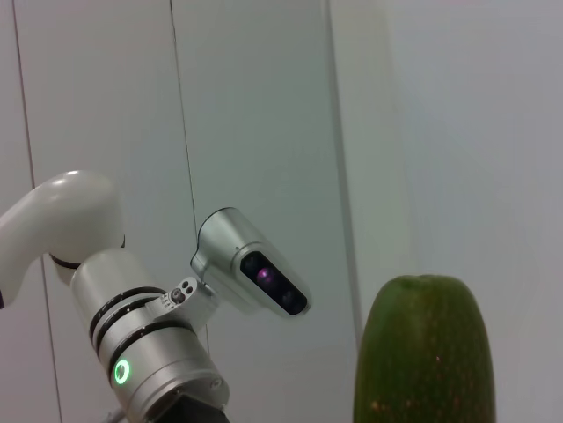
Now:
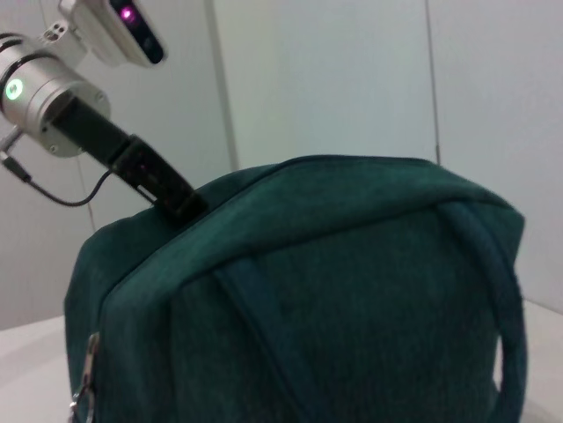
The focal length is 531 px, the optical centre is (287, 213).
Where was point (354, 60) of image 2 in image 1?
[512, 291]
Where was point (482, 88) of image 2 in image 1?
out of view
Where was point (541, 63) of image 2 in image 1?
out of view
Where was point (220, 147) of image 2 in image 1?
[348, 319]
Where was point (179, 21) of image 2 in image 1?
[316, 196]
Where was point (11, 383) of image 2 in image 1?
out of view
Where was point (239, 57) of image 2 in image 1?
[374, 241]
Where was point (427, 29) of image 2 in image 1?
out of view
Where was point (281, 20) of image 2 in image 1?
[423, 221]
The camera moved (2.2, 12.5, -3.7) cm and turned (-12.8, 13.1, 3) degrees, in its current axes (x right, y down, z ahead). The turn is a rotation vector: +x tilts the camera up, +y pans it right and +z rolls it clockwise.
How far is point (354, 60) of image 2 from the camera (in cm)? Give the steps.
In image 1: (512, 291)
Lens distortion: small
Corrected for the turn = (512, 291) rotated by (12.8, -13.1, -3) degrees = (379, 162)
Parallax in y = 162 − 60 = 102 px
Pixels from centre = 162 − 213 = -51 px
Depth = (focal length × move down − pixels from centre × move ahead) ÷ parallax = (531 × 12.5 − (-51) × (-3.7)) ÷ 102 = (6637.5 − 188.7) ÷ 102 = 6448.8 ÷ 102 = 63.2 cm
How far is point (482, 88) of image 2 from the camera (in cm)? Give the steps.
In image 1: out of view, so can't triangulate
Depth by eye ≈ 46.0 cm
